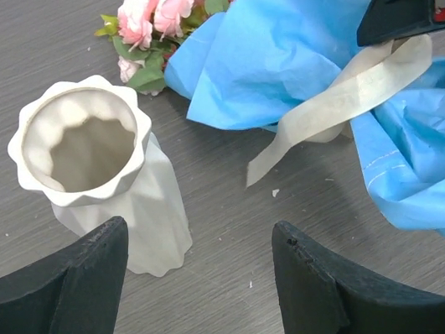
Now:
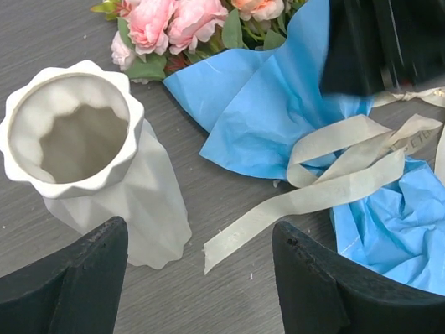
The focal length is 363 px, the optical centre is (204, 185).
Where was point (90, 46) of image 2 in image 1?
[94, 58]
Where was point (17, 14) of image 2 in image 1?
[22, 26]
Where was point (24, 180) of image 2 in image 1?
[37, 189]
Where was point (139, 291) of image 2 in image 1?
[140, 299]
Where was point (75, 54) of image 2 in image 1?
[79, 65]
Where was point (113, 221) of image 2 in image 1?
on the gripper
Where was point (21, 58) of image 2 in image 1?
[26, 69]
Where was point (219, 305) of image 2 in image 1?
[220, 313]
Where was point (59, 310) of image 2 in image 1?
on the gripper
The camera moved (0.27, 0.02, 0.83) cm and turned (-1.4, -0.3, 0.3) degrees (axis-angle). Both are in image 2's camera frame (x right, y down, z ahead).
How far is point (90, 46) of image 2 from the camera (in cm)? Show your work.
Match in image 1: (94, 58)
Lens distortion: small
Without the rotation = (94, 58) rotated by (1.4, 0.3, -0.3) degrees = (94, 49)
Shift in x = 94 − 90 = 4 px, too small to triangulate
Depth by eye ≈ 47.9 cm
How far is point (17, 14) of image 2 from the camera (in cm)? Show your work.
Match in image 1: (22, 26)
Lens distortion: small
Without the rotation = (22, 26) rotated by (1.4, 0.3, -0.3) degrees = (22, 17)
Shift in x = 22 − 17 = 5 px, too small to triangulate
Depth by eye ≈ 50.3 cm
